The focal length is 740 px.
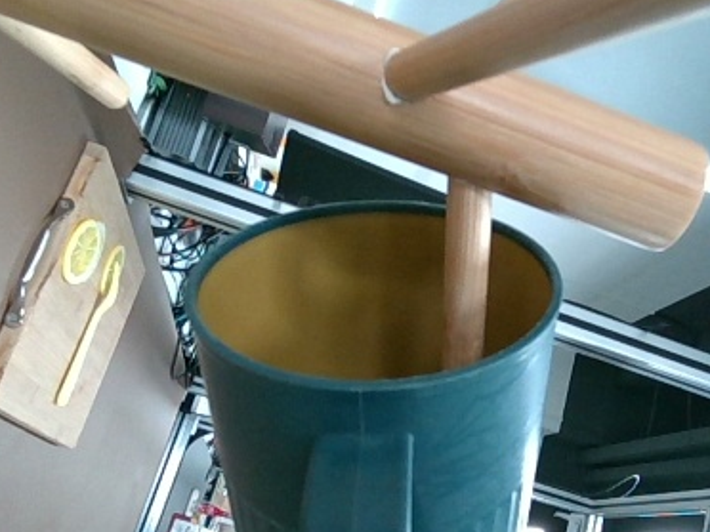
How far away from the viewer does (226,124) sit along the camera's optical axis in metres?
0.869

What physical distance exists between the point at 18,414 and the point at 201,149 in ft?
1.189

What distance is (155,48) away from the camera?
0.141 metres

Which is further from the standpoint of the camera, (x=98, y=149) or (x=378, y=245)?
(x=98, y=149)

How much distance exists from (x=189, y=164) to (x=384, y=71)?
700mm

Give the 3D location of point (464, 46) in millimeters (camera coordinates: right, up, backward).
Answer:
(17, 34, -116)

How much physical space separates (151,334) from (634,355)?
29.96 inches

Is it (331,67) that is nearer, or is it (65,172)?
(331,67)

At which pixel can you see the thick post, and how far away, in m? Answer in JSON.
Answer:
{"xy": [275, 46], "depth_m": 0.138}

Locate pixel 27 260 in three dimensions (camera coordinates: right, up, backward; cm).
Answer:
(-26.1, 0.3, -61.4)

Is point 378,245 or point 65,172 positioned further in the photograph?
point 65,172

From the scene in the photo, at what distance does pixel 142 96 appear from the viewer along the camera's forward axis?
0.801 m

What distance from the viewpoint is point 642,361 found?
0.833 meters

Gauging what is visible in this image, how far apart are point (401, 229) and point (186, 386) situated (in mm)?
1697

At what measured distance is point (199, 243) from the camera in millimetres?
1218

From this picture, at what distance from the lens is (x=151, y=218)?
997 millimetres

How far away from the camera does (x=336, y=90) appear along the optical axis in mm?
140

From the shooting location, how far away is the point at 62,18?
5.52 inches
